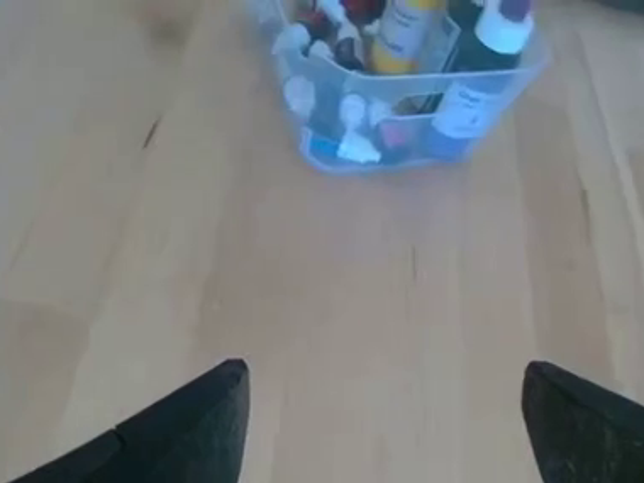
Input: How far off are the gripper fingertips from the tray at (410, 85)?
Output: About 8.5 inches from the tray at (410, 85).
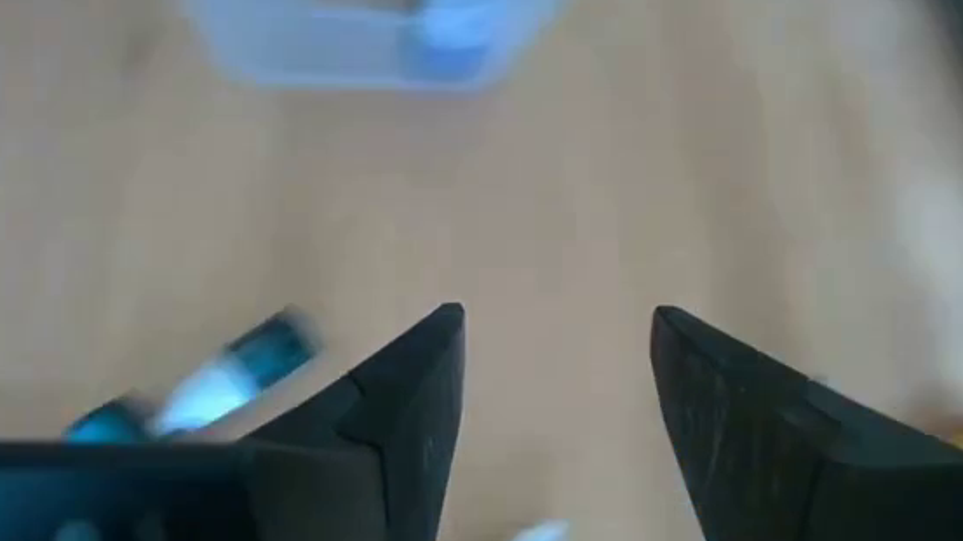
Input: How far off are the gripper fingertips from the blue-and-white bottle at (230, 376)?
Output: About 4.4 inches from the blue-and-white bottle at (230, 376).
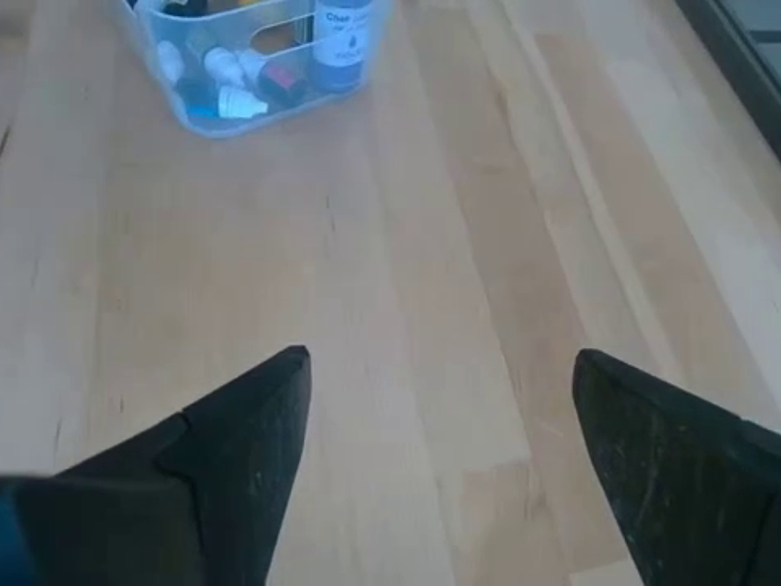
Input: How far off are the gripper fingertips from the tray at (256, 59)?
Output: About 8.8 inches from the tray at (256, 59).
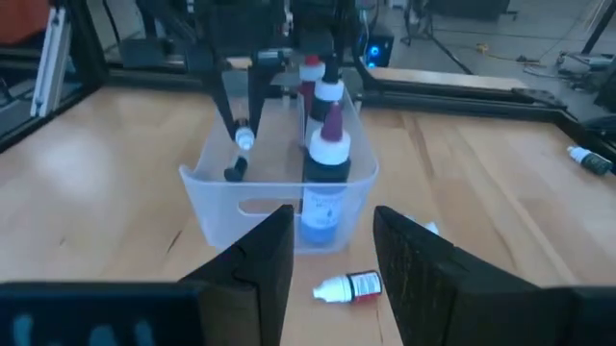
Input: How far off are the gripper fingertips from the cap at (243, 139)?
Output: About 8.3 inches from the cap at (243, 139).
